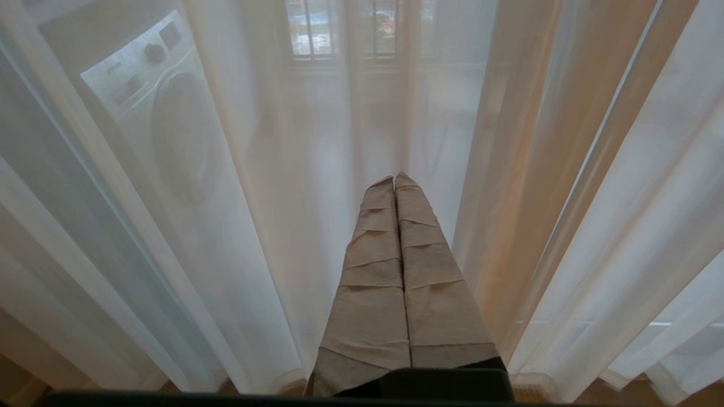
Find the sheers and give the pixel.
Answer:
(508,170)

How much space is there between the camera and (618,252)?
24.84 inches

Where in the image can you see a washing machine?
[153, 113]
